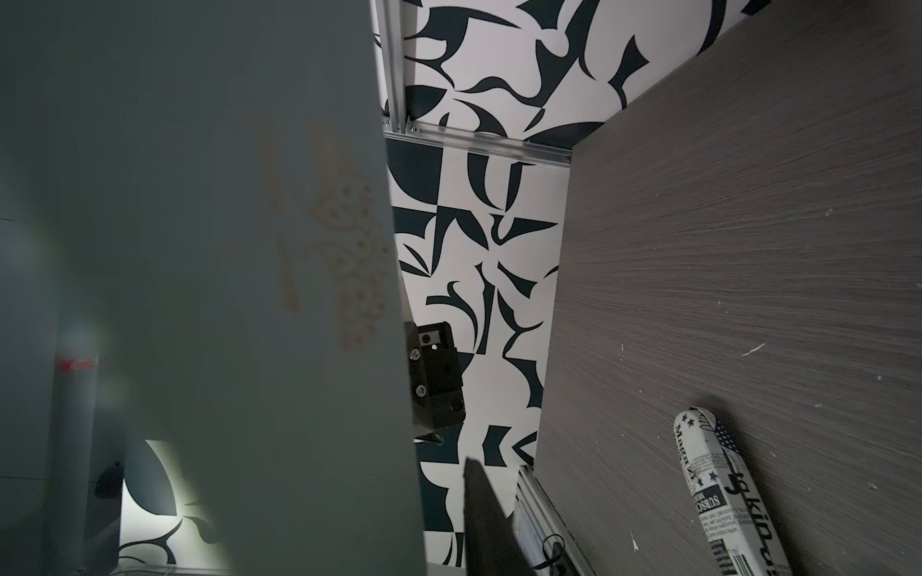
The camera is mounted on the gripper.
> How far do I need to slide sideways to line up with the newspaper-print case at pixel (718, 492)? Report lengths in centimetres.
right 24.7
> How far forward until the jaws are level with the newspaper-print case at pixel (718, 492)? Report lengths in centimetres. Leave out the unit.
12.4
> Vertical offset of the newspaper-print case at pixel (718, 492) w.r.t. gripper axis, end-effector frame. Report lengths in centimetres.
down 19.5
